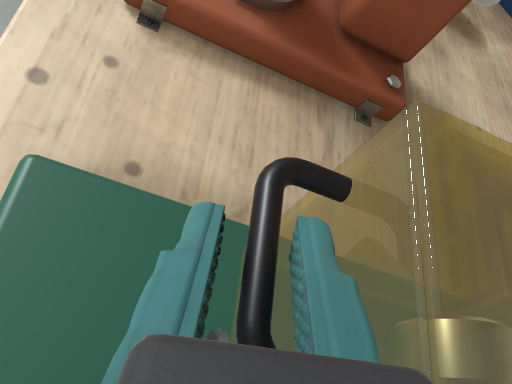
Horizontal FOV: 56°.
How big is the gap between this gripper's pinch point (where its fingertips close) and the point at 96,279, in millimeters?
97

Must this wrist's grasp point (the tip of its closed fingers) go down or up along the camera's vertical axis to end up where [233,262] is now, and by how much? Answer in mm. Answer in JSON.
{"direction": "down", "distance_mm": 24}

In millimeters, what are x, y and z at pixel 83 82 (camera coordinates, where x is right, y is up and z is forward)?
(-118, 75, 330)

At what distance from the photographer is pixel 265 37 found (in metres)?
0.393

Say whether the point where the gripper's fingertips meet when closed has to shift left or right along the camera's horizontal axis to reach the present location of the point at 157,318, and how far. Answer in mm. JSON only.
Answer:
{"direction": "left", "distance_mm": 21}

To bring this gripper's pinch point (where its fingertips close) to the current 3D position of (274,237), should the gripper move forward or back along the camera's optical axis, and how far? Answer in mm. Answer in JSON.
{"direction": "back", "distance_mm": 19}

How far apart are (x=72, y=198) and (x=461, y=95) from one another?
1.507ft

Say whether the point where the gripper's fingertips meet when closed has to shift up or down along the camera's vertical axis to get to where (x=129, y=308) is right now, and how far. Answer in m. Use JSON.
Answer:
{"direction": "down", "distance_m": 0.040}

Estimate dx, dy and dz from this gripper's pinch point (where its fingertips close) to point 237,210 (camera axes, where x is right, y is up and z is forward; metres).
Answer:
(-0.014, 0.001, 0.170)

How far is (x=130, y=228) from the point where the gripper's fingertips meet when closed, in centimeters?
9.8

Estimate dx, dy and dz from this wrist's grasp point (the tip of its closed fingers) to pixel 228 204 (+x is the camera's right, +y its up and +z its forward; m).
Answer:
(-0.020, 0.005, 0.169)

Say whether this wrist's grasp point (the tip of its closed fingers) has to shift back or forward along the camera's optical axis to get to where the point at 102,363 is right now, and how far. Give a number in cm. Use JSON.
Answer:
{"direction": "forward", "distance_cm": 4.0}

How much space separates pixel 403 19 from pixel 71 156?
0.978 ft

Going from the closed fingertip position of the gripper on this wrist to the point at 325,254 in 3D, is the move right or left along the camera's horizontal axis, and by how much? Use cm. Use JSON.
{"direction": "right", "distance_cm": 1.9}

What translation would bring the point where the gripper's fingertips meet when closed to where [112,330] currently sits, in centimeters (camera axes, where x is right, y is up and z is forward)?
(-6.5, -4.8, 4.8)

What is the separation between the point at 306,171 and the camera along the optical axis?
0.168 meters

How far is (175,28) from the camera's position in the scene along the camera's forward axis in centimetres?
39.3

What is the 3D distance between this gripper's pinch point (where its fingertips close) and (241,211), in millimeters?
171

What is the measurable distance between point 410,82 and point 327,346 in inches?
18.10

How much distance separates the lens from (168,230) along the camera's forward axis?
0.251 meters
